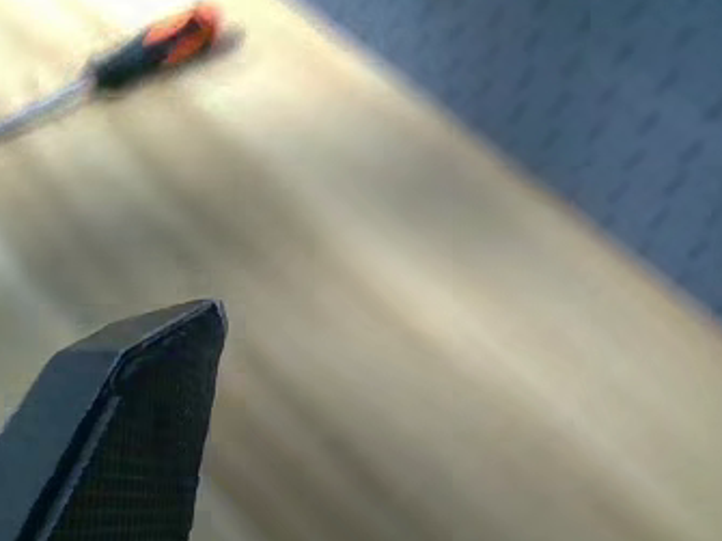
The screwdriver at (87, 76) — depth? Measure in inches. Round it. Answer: Depth: 20 in.
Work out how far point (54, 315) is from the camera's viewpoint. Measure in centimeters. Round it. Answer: Its depth is about 42 cm.
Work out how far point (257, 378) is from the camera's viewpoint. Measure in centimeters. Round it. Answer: The camera is 40 cm from point (257, 378).
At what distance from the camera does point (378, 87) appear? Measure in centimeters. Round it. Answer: Somewhere near 52 cm.
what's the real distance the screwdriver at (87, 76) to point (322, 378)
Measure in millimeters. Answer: 242 mm
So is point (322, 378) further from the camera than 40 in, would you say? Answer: No.
